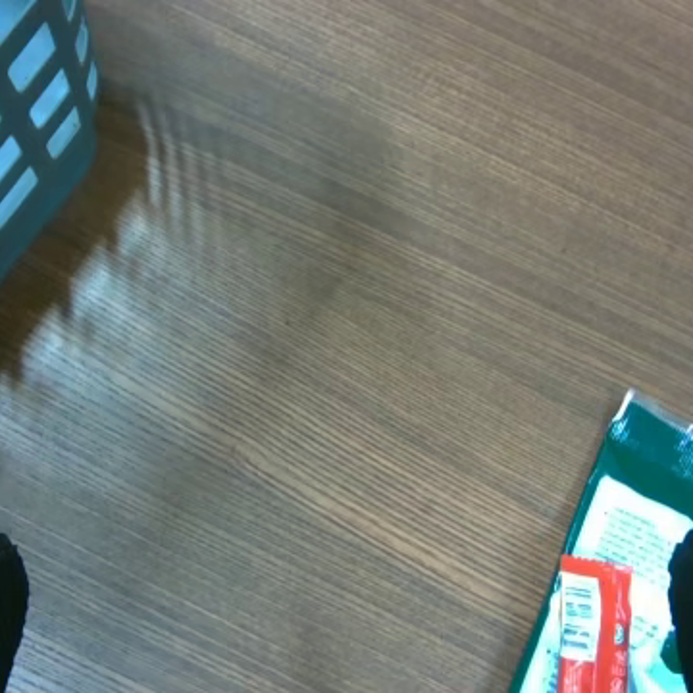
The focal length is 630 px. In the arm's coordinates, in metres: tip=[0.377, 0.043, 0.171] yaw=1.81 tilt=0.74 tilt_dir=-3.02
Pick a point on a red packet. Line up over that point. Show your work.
Red packet: at (595, 615)
Spot straight below the gripper: (303, 541)
Error right in the image ≈ 0.128 m
Error up in the image ≈ -0.030 m
Image right, in the arm's axes = (cos(yaw), sin(yaw)) = (cos(1.81), sin(1.81)) = (-0.237, 0.972)
Image up, in the arm's axes = (-sin(yaw), cos(yaw)) = (-0.972, -0.237)
Move = error right × image right + error up × image up = 0.128 × (-0.237, 0.972) + (-0.030) × (-0.972, -0.237) = (-0.001, 0.132) m
Goal = tip + move = (0.377, 0.043) + (-0.001, 0.132) = (0.376, 0.175) m
Distance to move = √((-0.001)² + 0.132²) = 0.132 m
Lined up before the move (within 0.02 m)? 0.132 ≥ 0.02, so no
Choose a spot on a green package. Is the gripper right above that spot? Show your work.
Green package: at (678, 482)
Spot straight below the gripper: (303, 541)
Error right in the image ≈ 0.174 m
Error up in the image ≈ 0.027 m
Image right, in the arm's axes = (cos(yaw), sin(yaw)) = (cos(1.81), sin(1.81)) = (-0.237, 0.972)
Image up, in the arm's axes = (-sin(yaw), cos(yaw)) = (-0.972, -0.237)
Move = error right × image right + error up × image up = 0.174 × (-0.237, 0.972) + 0.027 × (-0.972, -0.237) = (-0.067, 0.163) m
Goal = tip + move = (0.377, 0.043) + (-0.067, 0.163) = (0.310, 0.206) m
Distance to move = √((-0.067)² + 0.163²) = 0.176 m
Lined up (within 0.02 m)? 0.176 ≥ 0.02, so no
